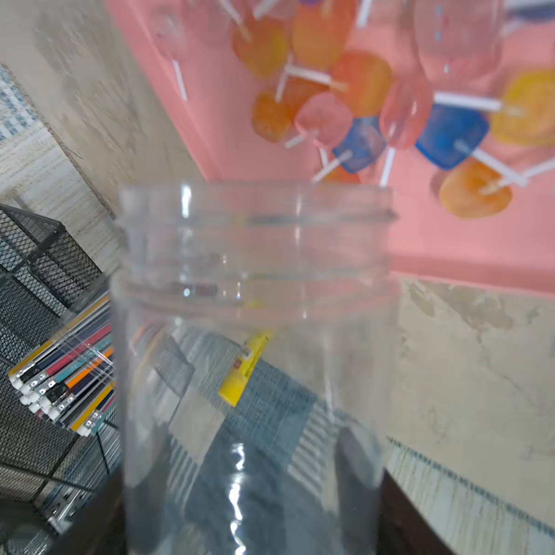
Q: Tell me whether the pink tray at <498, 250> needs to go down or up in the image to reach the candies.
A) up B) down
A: A
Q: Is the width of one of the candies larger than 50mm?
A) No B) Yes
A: A
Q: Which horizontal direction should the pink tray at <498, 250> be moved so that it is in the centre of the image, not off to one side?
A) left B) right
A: A
